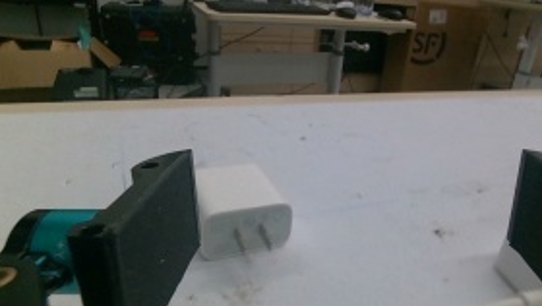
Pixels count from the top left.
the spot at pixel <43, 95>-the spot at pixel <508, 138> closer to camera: spot at pixel <508, 138>
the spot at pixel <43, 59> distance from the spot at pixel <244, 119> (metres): 2.2
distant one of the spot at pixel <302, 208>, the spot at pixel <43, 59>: spot at pixel <43, 59>
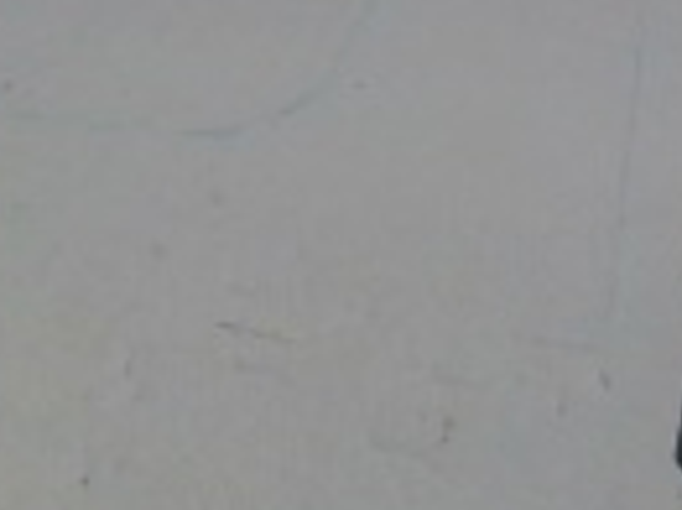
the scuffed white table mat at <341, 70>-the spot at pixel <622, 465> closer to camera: spot at pixel <622, 465>
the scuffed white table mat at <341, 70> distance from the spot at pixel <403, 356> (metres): 0.1
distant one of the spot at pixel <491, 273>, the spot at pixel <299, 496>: spot at pixel <491, 273>
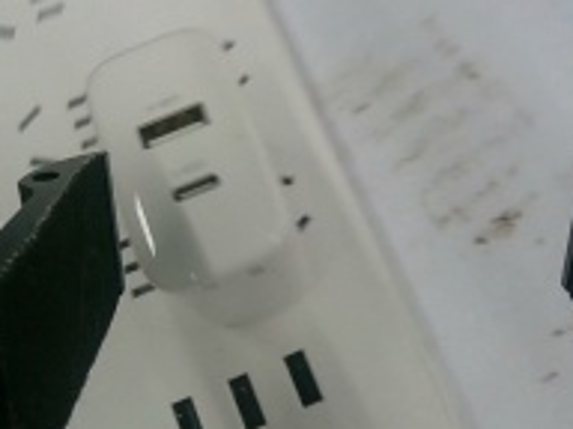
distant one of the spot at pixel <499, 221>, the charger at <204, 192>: spot at pixel <499, 221>
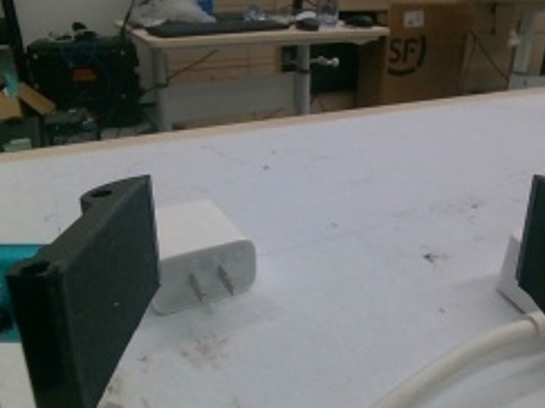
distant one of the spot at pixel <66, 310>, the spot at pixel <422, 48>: spot at pixel <422, 48>
